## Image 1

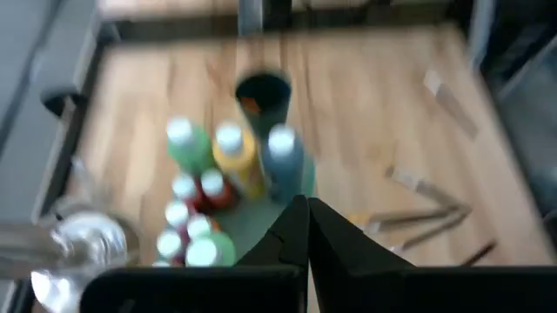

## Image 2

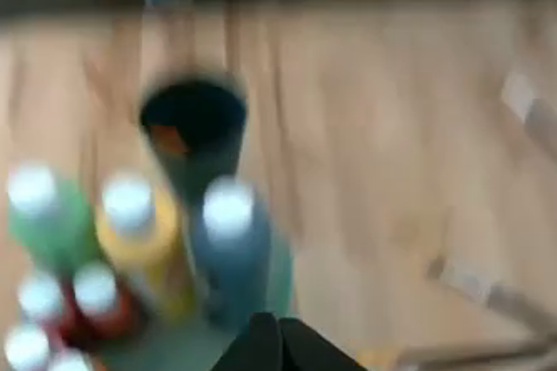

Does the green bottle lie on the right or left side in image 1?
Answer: left
